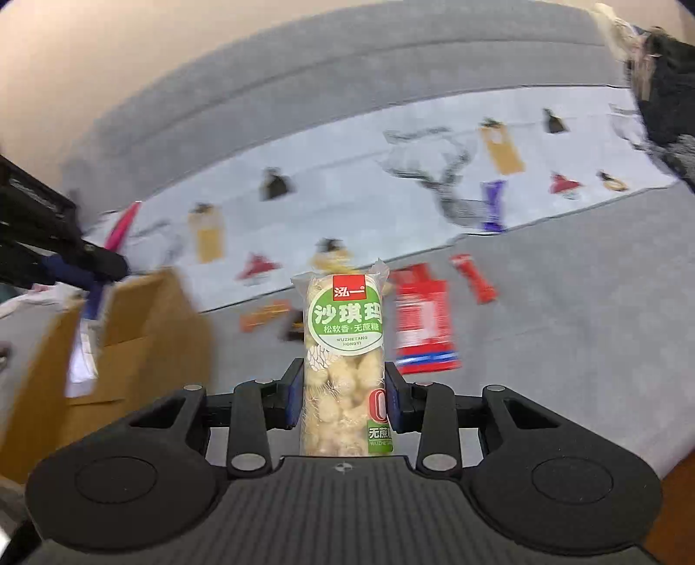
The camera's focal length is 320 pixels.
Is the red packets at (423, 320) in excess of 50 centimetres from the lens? nope
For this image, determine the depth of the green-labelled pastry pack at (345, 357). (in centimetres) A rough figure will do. Around 13 centimetres.
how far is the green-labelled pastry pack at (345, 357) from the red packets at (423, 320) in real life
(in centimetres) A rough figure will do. About 27 centimetres.
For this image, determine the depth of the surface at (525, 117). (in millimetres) Estimated at 534 millimetres.
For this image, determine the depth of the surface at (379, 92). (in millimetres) It's roughly 553 millimetres from the lens.
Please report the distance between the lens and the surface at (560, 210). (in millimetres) The depth is 480 millimetres.
